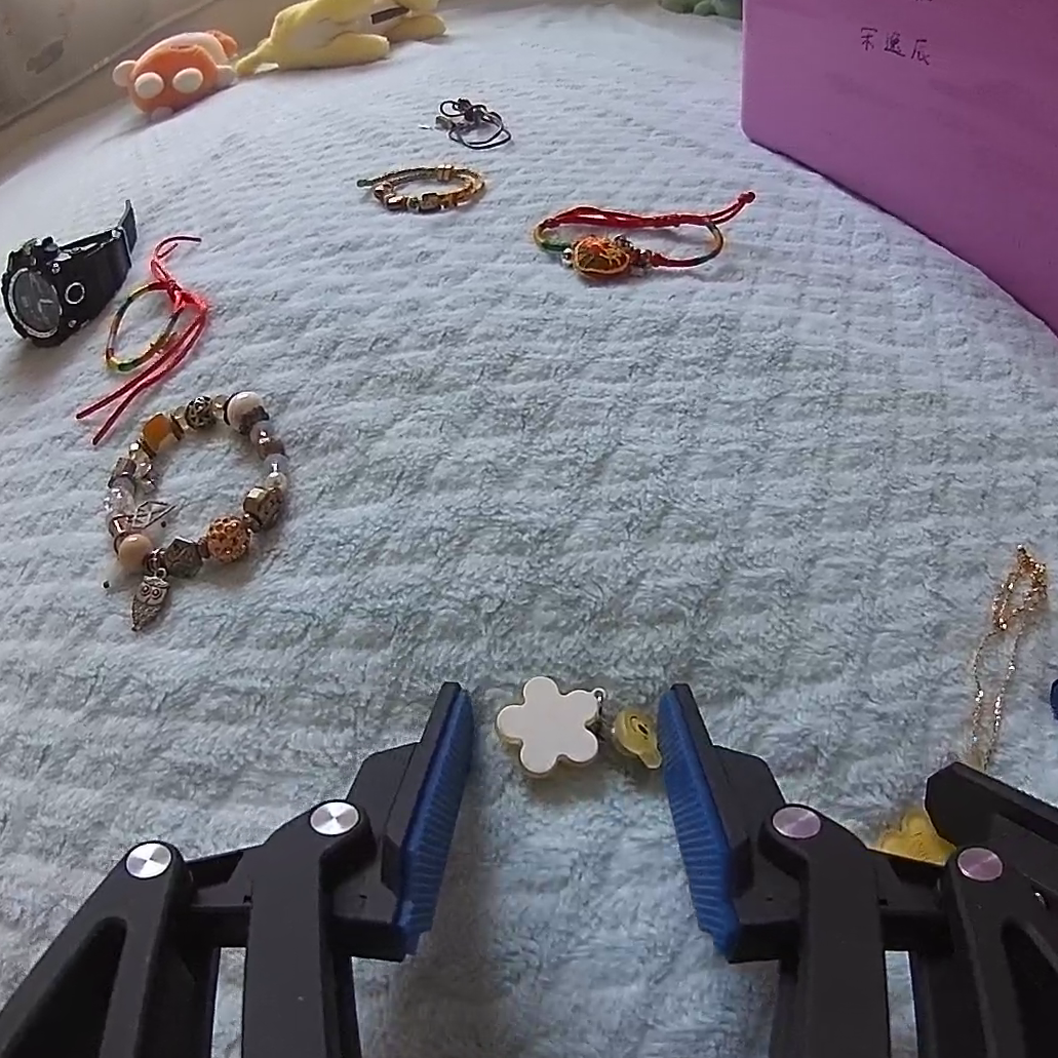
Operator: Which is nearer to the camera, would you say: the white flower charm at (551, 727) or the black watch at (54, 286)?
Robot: The white flower charm
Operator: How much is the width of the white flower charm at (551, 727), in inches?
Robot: 0.7 inches
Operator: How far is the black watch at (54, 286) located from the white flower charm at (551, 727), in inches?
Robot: 11.1 inches
